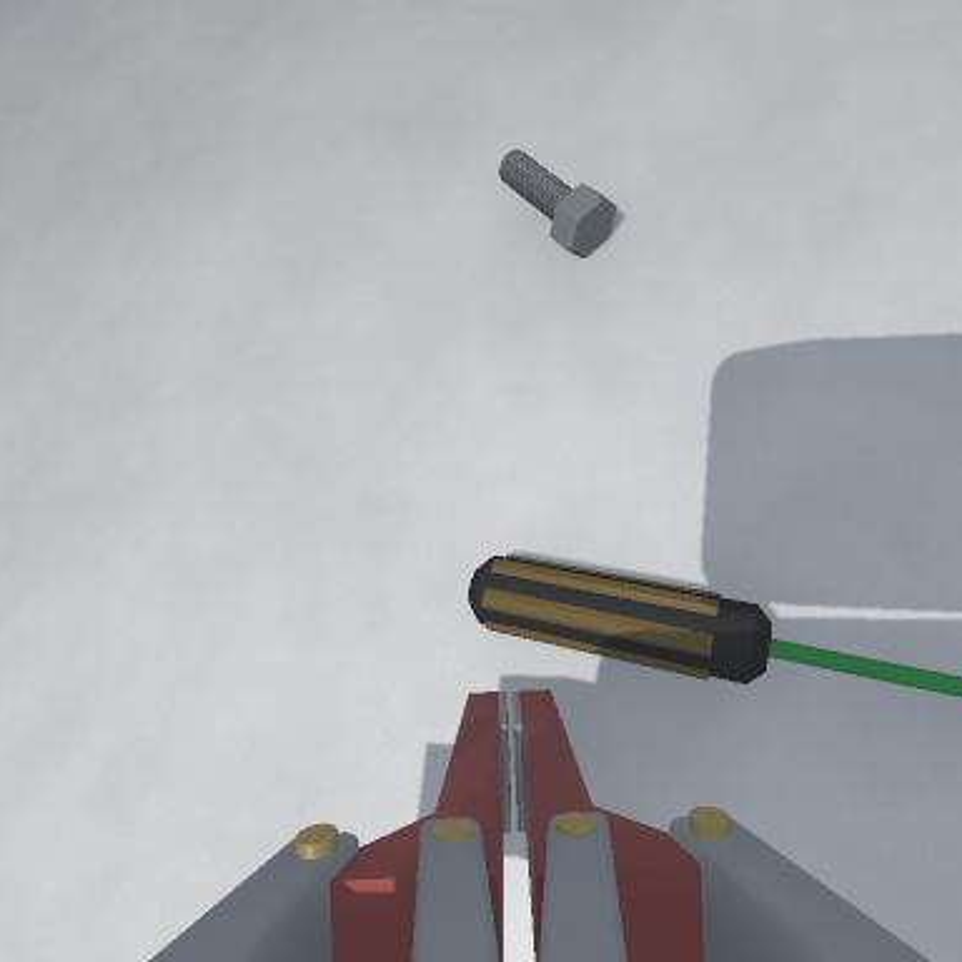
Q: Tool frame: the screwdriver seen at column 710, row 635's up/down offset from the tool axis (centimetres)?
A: Up 2.2 cm.
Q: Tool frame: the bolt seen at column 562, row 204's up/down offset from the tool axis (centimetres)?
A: Up 12.2 cm.
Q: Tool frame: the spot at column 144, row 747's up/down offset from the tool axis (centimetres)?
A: Down 1.6 cm.
